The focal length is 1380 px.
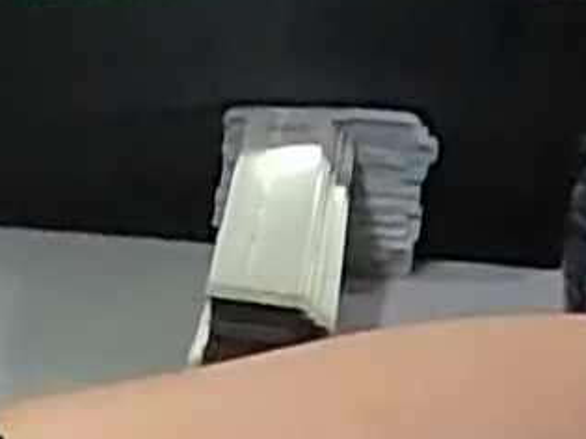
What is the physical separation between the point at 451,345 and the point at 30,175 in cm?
26.3

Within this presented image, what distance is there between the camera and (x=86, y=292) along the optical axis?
52.6 centimetres

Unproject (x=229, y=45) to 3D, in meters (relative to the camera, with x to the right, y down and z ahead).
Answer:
(-0.024, -0.066, 0.529)

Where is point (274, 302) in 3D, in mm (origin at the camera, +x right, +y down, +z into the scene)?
(-6, 25, 426)

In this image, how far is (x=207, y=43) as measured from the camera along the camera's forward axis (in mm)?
529

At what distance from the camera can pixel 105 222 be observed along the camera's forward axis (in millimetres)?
551

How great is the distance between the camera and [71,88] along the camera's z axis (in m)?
0.531

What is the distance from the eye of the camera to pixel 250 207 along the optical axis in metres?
0.453

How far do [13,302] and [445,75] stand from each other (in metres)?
0.189

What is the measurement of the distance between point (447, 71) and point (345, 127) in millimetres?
62

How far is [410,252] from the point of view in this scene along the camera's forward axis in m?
0.536

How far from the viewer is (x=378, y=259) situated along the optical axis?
0.535 m

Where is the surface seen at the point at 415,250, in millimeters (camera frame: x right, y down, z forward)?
(47, 12, 536)

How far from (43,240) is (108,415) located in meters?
0.257

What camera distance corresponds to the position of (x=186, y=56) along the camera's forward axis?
533mm

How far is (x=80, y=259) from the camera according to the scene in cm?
54.5
